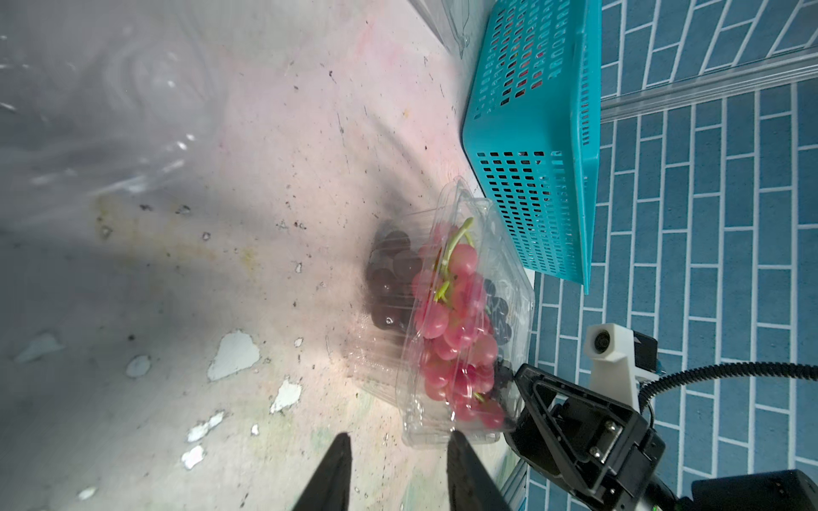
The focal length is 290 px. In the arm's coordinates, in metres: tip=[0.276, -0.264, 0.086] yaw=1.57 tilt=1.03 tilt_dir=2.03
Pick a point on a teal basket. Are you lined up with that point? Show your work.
Teal basket: at (532, 114)
Going straight down, the gripper lands at: (272, 379)
Offset right in the image ≈ 0.181 m
Offset up in the image ≈ 0.159 m
Image right, in the arm's axes = (cos(yaw), sin(yaw)) = (cos(1.57), sin(1.57)) = (0.001, 1.000)
Image up, in the arm's axes = (-sin(yaw), cos(yaw)) = (-1.000, 0.001)
Move = offset right × image right + offset up × image up = 0.181 × (0.001, 1.000) + 0.159 × (-1.000, 0.001) = (-0.159, 0.181) m
New position = tip + move = (0.276, -0.264) + (-0.159, 0.181) = (0.117, -0.083) m
Distance to move = √((-0.159)² + 0.181²) = 0.241 m
Lined up (within 0.02 m)? 0.241 ≥ 0.02, so no
